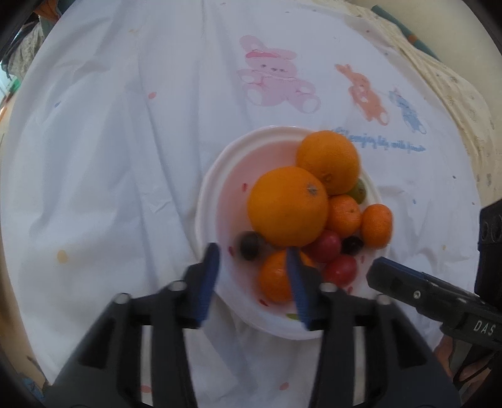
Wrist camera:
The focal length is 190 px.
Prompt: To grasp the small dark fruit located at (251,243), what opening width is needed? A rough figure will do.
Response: approximately 20 mm

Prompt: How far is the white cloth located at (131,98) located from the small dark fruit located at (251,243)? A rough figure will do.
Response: approximately 178 mm

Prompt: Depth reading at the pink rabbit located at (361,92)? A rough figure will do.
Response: approximately 257 mm

